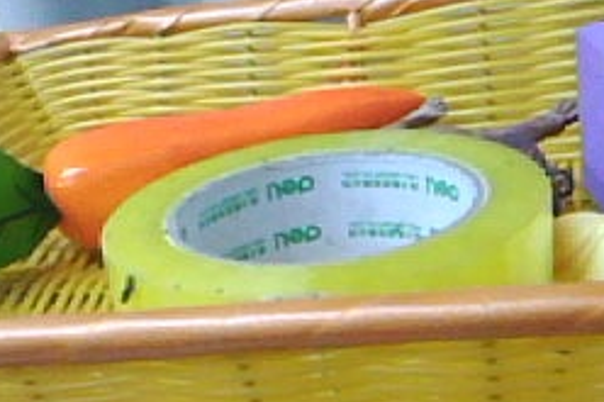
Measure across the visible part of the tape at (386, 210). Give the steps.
Real size ≈ 10.9 cm
Opposite edges: (106, 229), (549, 201)
Apparent size = sqrt((549 - 106)^2 + (229 - 201)^2) = 444 px
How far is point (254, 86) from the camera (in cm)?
47.0
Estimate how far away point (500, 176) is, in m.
0.30
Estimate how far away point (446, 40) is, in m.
0.45
